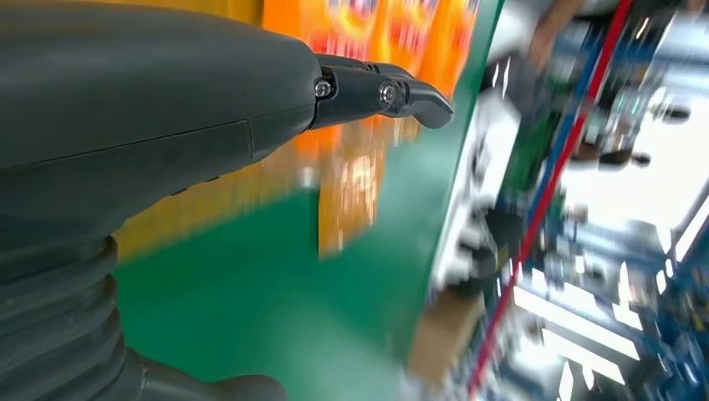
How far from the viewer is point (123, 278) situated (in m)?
0.251
